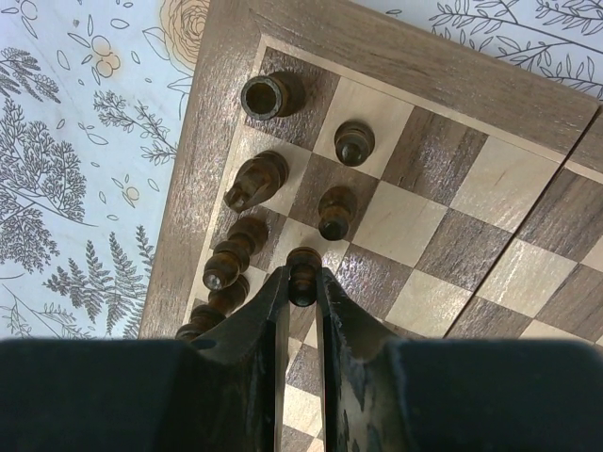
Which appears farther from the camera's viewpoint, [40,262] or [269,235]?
[40,262]

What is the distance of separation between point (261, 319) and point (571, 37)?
15.8 centimetres

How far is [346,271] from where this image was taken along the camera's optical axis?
167 millimetres

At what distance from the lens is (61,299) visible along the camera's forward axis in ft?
0.783

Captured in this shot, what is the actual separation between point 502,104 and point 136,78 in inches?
6.31

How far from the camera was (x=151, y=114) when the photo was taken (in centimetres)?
18.0

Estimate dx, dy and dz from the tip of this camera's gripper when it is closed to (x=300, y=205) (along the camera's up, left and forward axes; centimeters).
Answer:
(3.0, 0.0, 1.0)

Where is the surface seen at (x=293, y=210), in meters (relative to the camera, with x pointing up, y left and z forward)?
(0.008, 0.005, 0.160)

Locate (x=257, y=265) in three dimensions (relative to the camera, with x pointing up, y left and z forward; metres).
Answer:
(-0.017, 0.022, 0.174)

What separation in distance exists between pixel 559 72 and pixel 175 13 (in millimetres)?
163

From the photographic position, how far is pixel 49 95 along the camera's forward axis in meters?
0.185

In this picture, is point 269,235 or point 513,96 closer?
point 513,96

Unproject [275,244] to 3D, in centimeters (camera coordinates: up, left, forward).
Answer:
(-0.7, 1.4, 16.8)

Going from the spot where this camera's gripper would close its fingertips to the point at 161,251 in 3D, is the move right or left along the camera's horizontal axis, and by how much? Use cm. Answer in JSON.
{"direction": "left", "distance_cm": 6.9}

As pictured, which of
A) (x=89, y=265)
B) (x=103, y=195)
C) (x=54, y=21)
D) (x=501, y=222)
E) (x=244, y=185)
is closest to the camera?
(x=244, y=185)

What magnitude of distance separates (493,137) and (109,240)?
0.668 ft

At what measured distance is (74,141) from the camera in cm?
19.3

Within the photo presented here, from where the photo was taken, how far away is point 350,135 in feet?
0.397

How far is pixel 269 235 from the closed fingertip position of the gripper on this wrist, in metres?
0.028

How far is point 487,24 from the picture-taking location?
14.4 centimetres

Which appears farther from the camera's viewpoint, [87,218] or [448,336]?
[87,218]

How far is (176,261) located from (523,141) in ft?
0.520

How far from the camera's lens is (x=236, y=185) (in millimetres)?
121

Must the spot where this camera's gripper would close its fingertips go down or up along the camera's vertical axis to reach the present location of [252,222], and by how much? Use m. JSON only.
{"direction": "up", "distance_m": 0.023}

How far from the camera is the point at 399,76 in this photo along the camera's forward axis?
5.25 inches

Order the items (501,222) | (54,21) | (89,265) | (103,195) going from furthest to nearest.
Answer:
(89,265) → (103,195) → (54,21) → (501,222)

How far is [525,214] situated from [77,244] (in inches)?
9.28
